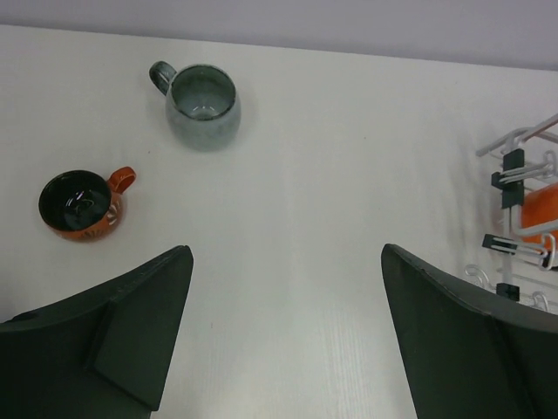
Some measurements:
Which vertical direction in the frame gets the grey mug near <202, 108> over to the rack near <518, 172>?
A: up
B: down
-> B: down
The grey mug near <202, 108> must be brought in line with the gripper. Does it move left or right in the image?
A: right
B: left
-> A: right
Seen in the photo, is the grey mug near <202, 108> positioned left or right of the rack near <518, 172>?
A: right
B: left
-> B: left
